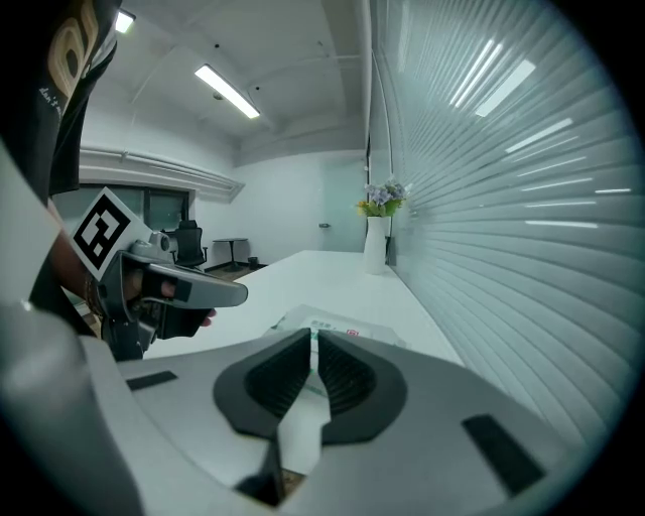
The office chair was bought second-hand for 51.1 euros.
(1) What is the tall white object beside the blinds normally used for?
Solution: It is a vase, normally used for holding and displaying flowers.
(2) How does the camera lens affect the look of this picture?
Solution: It gives a wide fisheye view with curved lines and dark, rounded corners.
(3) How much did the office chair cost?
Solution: 51.1 euros
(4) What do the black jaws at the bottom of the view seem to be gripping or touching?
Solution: A white and clear plastic packet
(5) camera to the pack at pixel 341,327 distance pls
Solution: 0.21 m
